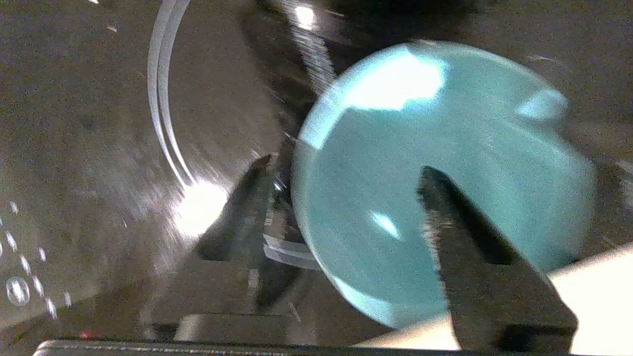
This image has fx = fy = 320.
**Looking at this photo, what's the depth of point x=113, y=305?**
0.230 metres

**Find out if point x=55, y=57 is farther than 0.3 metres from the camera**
No

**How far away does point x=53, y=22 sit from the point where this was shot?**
0.192 metres

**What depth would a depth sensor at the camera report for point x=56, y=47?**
0.197 metres

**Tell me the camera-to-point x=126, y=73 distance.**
0.201 metres

